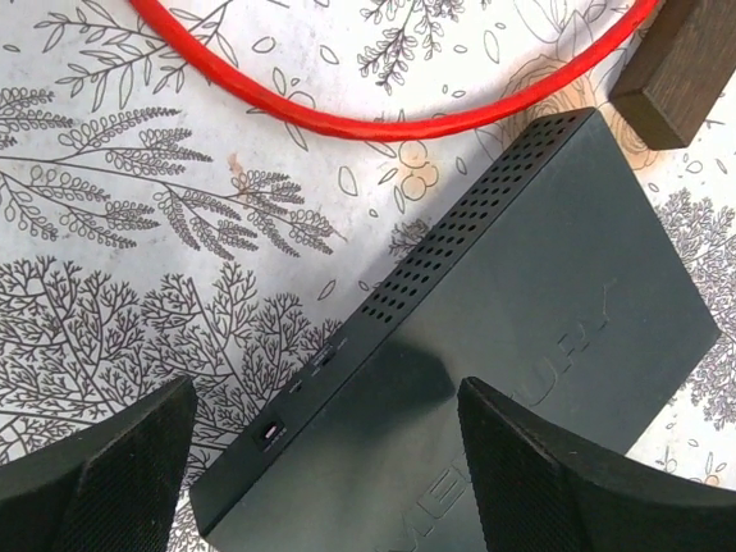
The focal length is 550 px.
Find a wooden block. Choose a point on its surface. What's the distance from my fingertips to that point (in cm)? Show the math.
Where the fingertips would meet: at (328, 382), depth ≈ 14.9 cm
Wooden block: at (702, 32), depth ≈ 17.7 cm
Forward = object depth - fingertip depth = 17.7 - 14.9 = 2.8 cm
Right of the fingertips ≈ 12.1 cm
Down from the fingertips ≈ -11.0 cm
Straight-line distance = √(forward² + right² + down²) = √(2.8² + 12.1² + (-11.0)²) = 16.6 cm
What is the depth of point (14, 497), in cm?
6.8
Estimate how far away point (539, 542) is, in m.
0.093
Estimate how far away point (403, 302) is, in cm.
15.1
